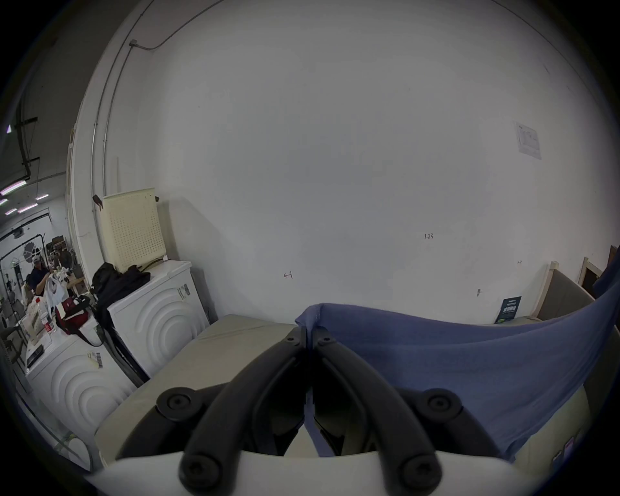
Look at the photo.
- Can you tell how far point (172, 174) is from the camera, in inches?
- about 37.7 in
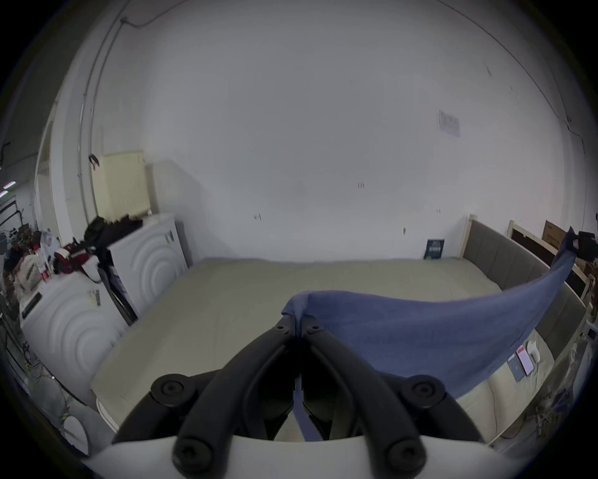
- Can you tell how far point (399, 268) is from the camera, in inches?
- about 39.1 in
